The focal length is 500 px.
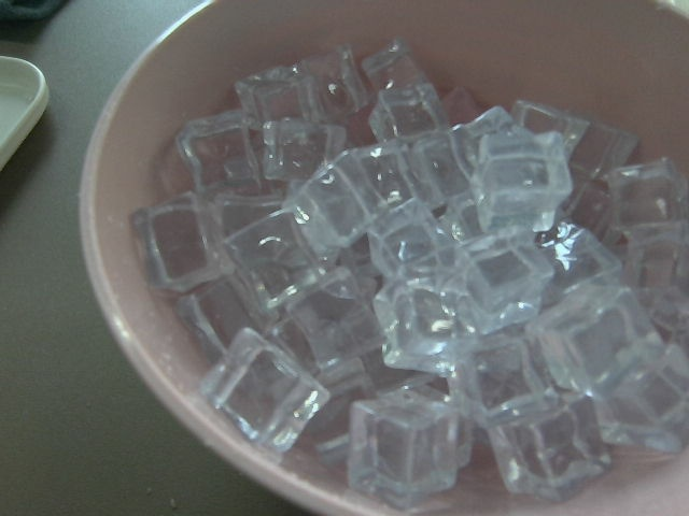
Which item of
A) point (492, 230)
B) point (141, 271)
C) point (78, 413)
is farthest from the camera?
point (78, 413)

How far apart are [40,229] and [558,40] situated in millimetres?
241

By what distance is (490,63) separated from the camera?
0.207 m

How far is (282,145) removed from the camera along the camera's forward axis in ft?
0.628

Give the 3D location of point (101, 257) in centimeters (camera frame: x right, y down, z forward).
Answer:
(-6.3, -0.1, 12.9)

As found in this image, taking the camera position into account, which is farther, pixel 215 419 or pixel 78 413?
pixel 78 413

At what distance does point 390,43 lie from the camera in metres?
0.210

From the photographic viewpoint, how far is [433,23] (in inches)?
7.98

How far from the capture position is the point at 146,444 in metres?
0.185

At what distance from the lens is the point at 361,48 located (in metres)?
0.211

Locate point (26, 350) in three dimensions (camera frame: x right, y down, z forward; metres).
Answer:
(-0.130, 0.037, 0.204)

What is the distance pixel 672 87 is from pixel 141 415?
0.229 meters

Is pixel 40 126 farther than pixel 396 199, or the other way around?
pixel 40 126

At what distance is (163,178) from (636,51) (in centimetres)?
17.5

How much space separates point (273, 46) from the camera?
200mm

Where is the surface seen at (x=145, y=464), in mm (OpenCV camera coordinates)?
(-72, 74, 181)

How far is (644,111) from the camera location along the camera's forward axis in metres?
0.186

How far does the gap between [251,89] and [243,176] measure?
3.7 cm

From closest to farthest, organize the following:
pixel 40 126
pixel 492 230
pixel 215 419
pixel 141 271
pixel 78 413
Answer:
pixel 215 419 → pixel 141 271 → pixel 492 230 → pixel 78 413 → pixel 40 126

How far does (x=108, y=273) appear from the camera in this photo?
0.127m

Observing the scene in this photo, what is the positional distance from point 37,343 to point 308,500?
16.1 cm

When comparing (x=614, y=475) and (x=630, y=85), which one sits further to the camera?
(x=630, y=85)
